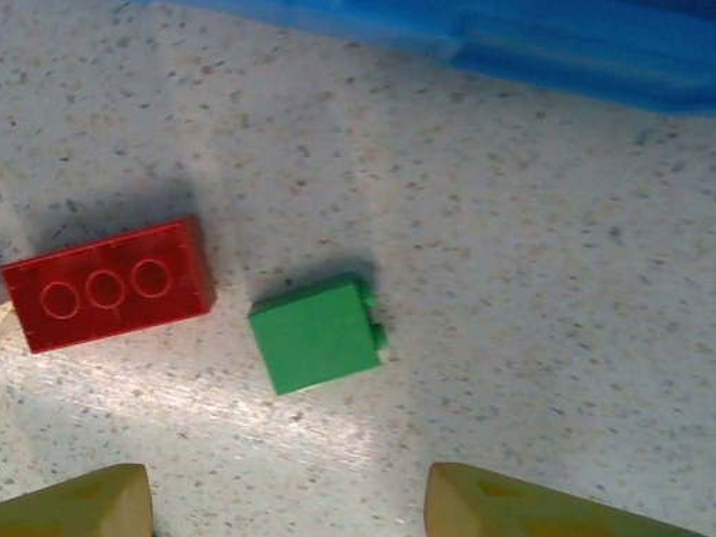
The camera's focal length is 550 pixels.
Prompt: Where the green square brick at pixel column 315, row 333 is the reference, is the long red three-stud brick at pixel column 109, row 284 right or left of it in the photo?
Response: Left.

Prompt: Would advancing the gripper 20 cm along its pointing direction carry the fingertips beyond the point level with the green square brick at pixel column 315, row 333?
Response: Yep.

